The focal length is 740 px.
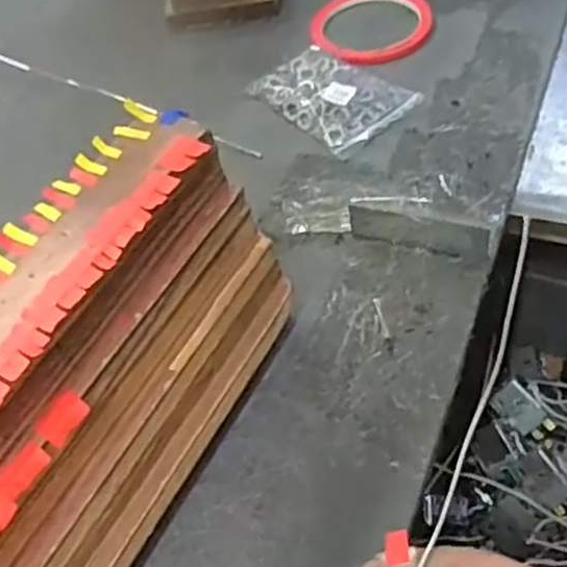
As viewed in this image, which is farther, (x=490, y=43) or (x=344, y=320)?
(x=490, y=43)

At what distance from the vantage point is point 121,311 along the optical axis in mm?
329

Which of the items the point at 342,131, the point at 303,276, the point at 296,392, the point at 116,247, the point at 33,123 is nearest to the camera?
the point at 116,247

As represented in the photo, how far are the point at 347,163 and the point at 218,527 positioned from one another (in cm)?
25.9

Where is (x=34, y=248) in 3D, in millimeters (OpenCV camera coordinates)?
(-104, -15, 315)

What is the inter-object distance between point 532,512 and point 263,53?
1.351ft

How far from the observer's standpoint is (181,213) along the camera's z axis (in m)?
0.346

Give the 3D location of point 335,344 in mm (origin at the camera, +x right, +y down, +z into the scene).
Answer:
(30, 35, 419)

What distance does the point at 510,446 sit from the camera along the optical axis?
59.4 cm

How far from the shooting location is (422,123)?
0.521 m

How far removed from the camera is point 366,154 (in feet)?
1.663

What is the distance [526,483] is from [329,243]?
0.266 m

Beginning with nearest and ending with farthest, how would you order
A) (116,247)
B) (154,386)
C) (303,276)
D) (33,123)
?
(116,247) → (154,386) → (303,276) → (33,123)

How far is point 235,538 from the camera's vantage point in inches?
14.14

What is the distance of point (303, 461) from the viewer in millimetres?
380

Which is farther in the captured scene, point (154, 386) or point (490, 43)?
point (490, 43)

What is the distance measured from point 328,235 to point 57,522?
241 millimetres

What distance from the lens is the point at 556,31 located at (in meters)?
0.564

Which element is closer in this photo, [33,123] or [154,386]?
[154,386]

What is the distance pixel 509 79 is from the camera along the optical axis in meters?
0.533

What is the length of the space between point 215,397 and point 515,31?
38.2 cm

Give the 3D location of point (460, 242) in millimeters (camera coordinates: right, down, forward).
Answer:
(105, -24, 433)

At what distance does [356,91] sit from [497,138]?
107 mm
